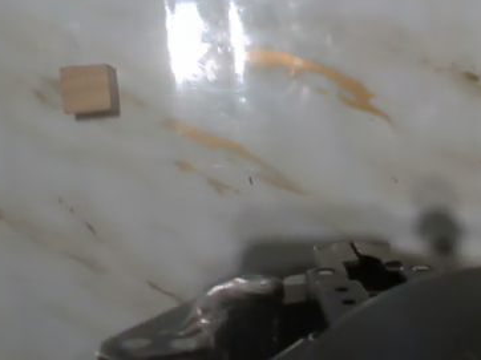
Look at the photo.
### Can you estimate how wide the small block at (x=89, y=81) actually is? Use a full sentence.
The width across the small block at (x=89, y=81) works out to 1.3 inches.

